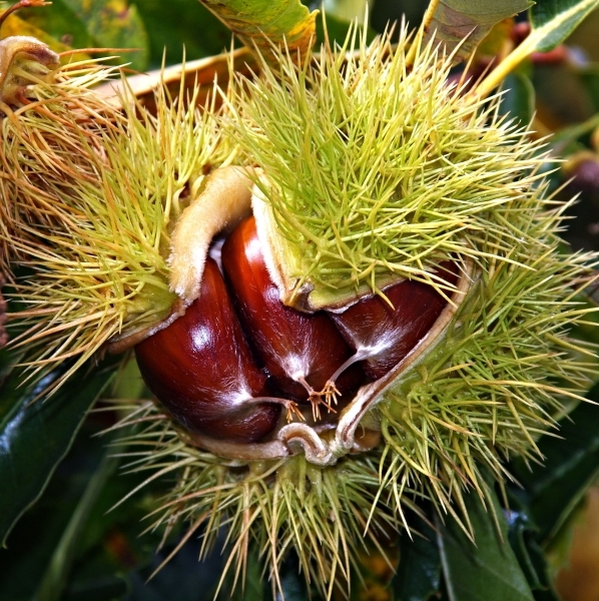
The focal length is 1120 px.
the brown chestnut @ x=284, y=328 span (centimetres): 2.9
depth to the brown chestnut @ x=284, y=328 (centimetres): 16.9
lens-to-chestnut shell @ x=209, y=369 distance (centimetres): 17.0
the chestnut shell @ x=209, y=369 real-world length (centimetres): 2.8
